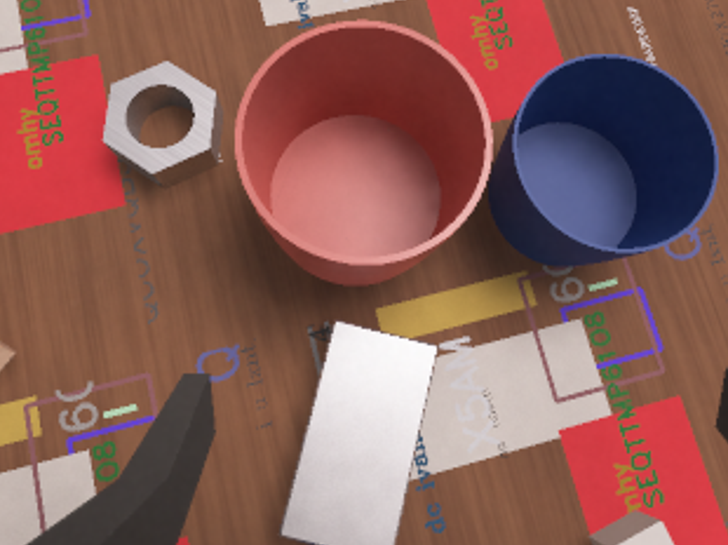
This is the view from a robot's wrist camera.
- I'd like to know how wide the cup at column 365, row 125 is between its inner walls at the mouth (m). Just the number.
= 0.07
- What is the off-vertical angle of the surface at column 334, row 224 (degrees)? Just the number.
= 90
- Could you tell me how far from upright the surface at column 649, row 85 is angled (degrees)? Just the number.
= 3
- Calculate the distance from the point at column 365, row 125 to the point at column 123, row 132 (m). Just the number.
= 0.09
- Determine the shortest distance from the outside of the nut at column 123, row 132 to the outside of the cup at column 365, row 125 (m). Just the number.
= 0.02
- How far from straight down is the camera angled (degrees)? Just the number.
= 9
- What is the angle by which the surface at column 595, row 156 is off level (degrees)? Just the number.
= 0
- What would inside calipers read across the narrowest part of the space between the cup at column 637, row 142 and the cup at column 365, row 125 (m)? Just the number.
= 0.01
